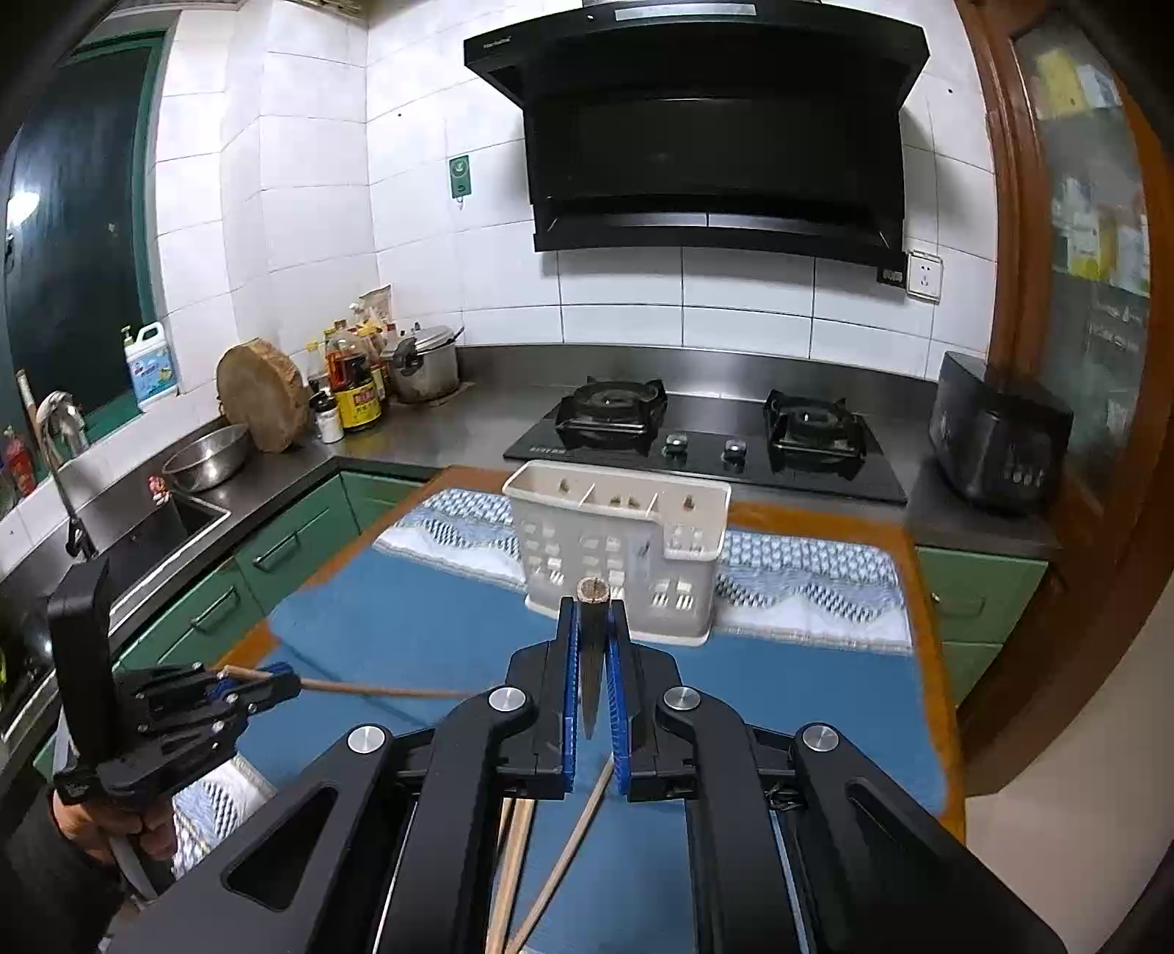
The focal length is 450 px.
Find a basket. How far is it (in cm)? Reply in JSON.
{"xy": [650, 534], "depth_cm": 35.3}
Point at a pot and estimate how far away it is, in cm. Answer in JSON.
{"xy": [422, 362], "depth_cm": 110.0}
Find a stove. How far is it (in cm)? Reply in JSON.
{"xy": [792, 442], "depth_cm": 80.6}
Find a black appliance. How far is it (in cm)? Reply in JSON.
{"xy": [679, 124], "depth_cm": 72.0}
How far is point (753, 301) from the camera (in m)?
0.96
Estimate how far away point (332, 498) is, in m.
0.95
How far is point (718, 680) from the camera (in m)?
0.36
